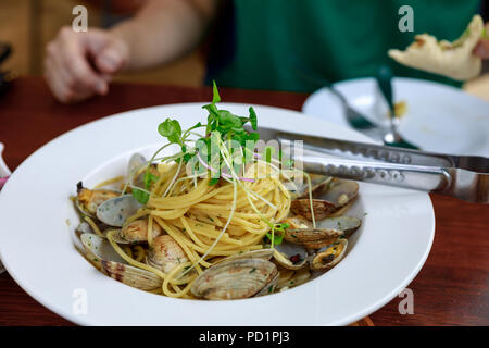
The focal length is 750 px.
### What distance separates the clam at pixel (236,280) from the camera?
roughly 41.3 centimeters

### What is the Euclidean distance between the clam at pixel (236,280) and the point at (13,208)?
roughly 14.5 centimeters

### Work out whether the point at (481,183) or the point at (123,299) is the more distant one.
the point at (481,183)

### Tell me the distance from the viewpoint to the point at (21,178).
roughly 48.0 centimeters

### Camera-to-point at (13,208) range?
roughly 45.2 centimeters

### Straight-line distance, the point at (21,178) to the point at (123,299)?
roughly 13.3 centimeters

